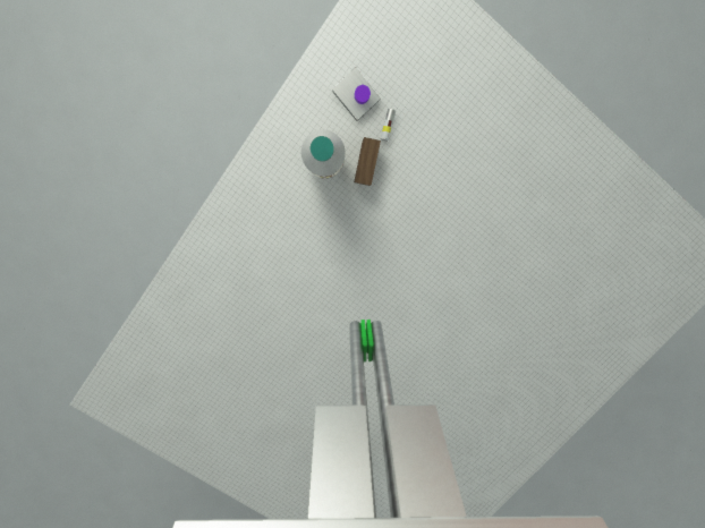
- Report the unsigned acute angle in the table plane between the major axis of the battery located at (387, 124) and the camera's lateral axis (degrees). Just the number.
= 76
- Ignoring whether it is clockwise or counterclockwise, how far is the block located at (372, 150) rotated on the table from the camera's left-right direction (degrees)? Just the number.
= 78
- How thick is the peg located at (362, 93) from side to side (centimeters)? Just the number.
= 2.6
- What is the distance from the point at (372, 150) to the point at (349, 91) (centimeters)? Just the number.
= 10.7
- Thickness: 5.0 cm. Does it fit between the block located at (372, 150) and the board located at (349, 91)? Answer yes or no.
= No.
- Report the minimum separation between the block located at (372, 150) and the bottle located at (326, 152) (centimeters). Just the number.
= 2.6
